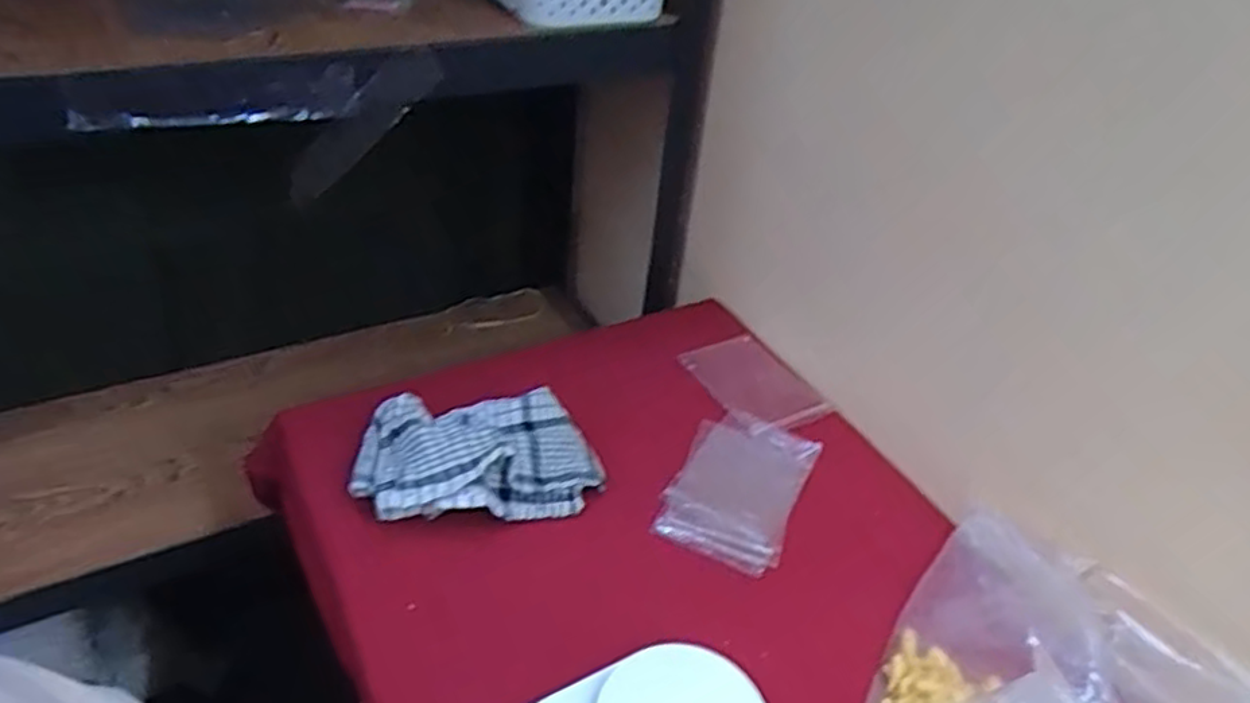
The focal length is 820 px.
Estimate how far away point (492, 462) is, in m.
0.67
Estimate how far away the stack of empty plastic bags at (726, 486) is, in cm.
74.8
